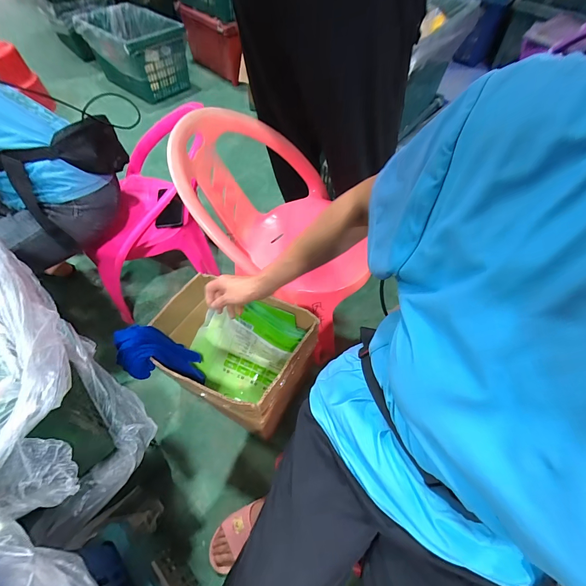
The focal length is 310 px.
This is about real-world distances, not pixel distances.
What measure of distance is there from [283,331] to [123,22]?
2.081 metres

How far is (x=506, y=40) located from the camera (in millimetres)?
1553

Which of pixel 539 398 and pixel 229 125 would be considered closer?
pixel 539 398

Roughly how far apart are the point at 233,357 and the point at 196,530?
411 millimetres

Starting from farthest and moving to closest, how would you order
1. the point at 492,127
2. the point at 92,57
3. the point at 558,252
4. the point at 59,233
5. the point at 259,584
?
the point at 92,57 → the point at 59,233 → the point at 259,584 → the point at 492,127 → the point at 558,252

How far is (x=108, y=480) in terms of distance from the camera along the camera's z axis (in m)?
0.517

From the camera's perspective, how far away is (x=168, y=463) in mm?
802

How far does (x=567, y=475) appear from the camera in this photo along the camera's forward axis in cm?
16.6

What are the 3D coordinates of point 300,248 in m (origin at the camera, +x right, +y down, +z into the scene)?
(0.011, -0.069, 0.478)

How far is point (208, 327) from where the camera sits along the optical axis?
0.872m

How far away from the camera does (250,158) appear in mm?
1434

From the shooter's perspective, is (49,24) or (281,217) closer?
(281,217)

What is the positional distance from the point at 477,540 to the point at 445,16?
141.2cm

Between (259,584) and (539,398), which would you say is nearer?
(539,398)

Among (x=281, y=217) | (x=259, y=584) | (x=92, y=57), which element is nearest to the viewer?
(x=259, y=584)

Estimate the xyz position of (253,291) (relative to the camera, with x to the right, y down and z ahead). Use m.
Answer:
(-0.068, -0.002, 0.531)

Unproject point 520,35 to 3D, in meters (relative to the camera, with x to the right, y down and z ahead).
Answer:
(1.113, -1.263, 1.511)

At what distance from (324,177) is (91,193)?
2.688 ft

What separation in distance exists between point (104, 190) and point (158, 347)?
41.4 cm

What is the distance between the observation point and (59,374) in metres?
0.337

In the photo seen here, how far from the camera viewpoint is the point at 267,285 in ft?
1.729

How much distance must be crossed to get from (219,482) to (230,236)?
627mm

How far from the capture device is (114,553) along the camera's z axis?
0.462 m
